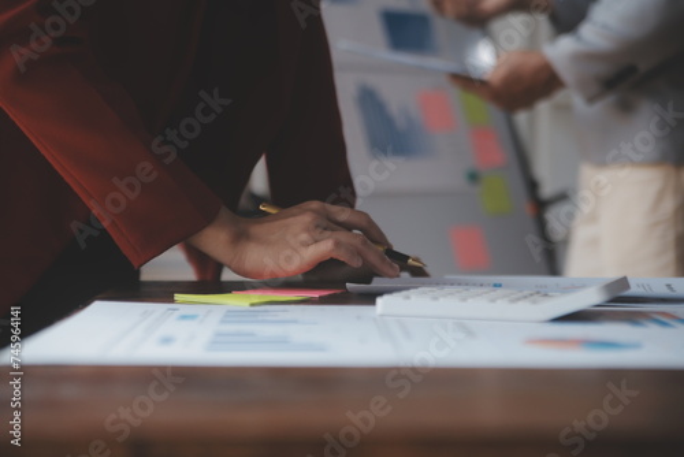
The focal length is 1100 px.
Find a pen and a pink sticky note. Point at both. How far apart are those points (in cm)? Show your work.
Pen: at (382, 248), depth ~ 89.0 cm
Pink sticky note: at (292, 292), depth ~ 79.9 cm
Gap in the image plane ~ 7.6 cm
Depth gap = 89.0 - 79.9 = 9.1 cm
Straight-line distance = sqrt(gap in the image plane**2 + depth gap**2) = sqrt(7.6**2 + 9.1**2) = 11.9 cm
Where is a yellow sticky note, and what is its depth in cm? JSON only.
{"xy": [233, 298], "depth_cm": 72.0}
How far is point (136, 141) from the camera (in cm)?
71.9
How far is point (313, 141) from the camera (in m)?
1.087
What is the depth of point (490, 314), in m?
0.652
